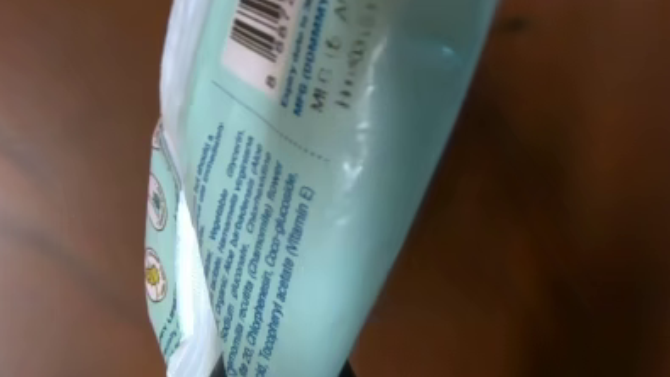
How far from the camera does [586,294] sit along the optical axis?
0.344m

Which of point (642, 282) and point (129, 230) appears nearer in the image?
point (129, 230)

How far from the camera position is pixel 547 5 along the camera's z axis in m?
0.339

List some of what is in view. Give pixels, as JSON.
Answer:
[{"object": "pack", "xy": [312, 143]}]

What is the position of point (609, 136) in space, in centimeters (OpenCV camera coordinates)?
(16.4, -3.1, 35.0)

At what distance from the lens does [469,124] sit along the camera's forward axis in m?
0.323

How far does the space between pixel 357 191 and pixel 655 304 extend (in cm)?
35.6

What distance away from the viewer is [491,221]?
0.326m

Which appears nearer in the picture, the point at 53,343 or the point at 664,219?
the point at 53,343

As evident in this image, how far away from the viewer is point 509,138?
0.331 metres

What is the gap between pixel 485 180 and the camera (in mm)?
326

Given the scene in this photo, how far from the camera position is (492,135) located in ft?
1.074

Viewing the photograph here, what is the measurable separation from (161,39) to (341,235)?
23.8cm

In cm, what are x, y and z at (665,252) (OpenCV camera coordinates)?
(20.2, 3.9, 36.1)

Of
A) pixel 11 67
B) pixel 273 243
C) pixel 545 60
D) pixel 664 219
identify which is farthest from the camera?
pixel 664 219

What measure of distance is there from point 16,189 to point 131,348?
0.320 feet

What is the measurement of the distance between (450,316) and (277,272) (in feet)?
0.864

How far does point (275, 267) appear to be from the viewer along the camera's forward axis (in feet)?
0.239
